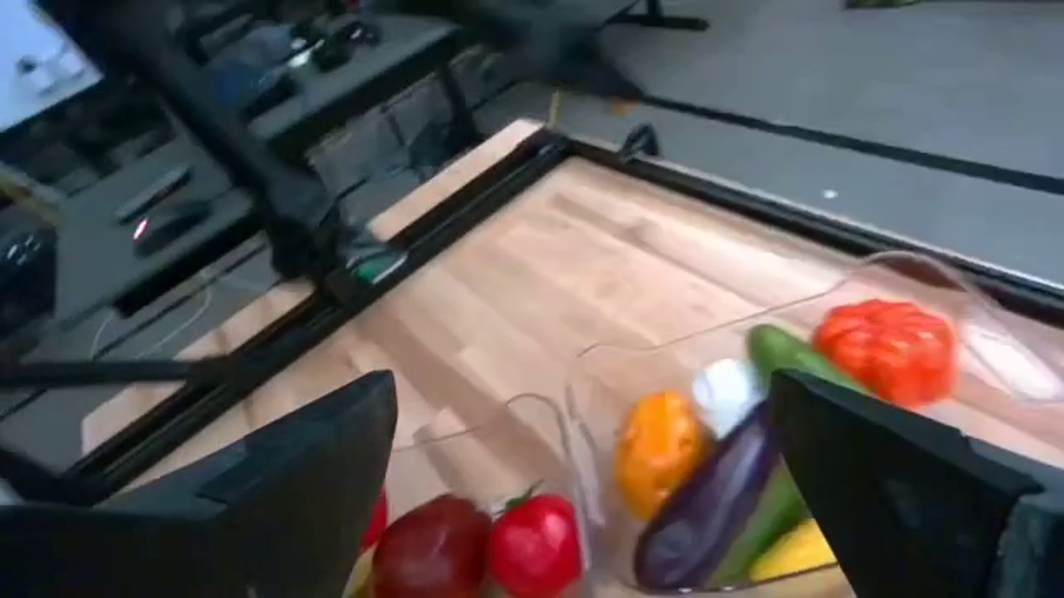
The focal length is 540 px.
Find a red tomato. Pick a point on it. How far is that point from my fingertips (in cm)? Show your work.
Where the fingertips would meet: at (593, 394), depth ≈ 10.9 cm
Red tomato: at (534, 540), depth ≈ 33.8 cm
Ahead = object depth − fingertip depth = 33.8 − 10.9 = 22.9 cm
Right of the fingertips ≈ -1.5 cm
Down from the fingertips ≈ 13.1 cm
Total distance = √(ahead² + right² + down²) = √(22.9² + (-1.5)² + 13.1²) = 26.4 cm
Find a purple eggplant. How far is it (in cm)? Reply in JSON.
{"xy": [737, 505], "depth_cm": 30.9}
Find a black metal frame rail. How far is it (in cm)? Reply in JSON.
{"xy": [123, 457], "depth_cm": 59.8}
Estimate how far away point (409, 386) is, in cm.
56.2
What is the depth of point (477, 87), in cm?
320.0
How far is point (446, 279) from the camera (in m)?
0.670
